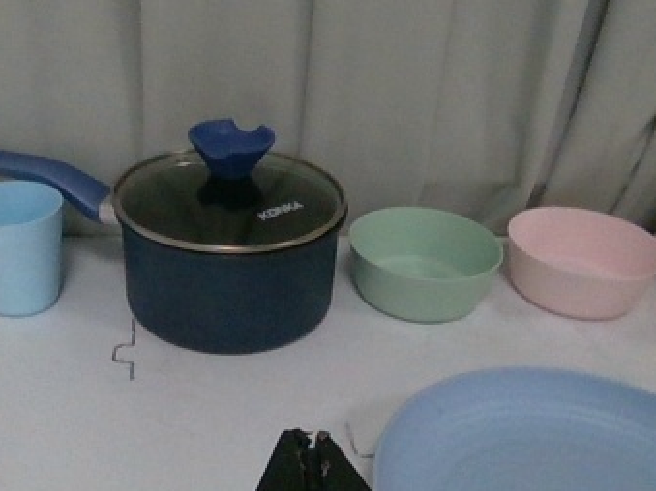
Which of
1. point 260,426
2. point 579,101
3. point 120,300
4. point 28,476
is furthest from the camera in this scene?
point 579,101

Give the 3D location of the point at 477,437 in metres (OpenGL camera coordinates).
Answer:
(0.087, -0.115, -0.472)

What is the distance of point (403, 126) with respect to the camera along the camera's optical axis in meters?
0.632

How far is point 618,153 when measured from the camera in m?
0.693

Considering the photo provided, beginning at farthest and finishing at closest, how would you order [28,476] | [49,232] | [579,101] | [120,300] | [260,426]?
[579,101], [120,300], [49,232], [260,426], [28,476]

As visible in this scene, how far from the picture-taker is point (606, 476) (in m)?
0.458

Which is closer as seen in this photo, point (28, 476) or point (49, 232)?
point (28, 476)

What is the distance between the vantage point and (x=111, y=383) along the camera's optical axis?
50.2 centimetres

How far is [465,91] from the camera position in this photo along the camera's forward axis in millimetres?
639

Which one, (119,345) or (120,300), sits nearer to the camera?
(119,345)

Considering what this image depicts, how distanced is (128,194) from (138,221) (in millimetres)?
38

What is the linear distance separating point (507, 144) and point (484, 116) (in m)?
0.035

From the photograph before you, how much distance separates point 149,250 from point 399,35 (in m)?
0.247

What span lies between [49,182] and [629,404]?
0.427 metres

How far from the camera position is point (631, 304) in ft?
2.071

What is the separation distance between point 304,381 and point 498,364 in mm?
142

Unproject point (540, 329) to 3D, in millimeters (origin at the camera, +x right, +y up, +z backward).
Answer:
(160, -65, -614)

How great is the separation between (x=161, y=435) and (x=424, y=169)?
321 mm

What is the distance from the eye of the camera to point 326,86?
601 millimetres

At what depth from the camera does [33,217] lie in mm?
568

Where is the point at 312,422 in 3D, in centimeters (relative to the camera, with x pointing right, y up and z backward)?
(-1.1, -11.2, -48.8)

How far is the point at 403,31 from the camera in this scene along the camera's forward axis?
1.934 ft

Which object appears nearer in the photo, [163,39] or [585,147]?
[163,39]
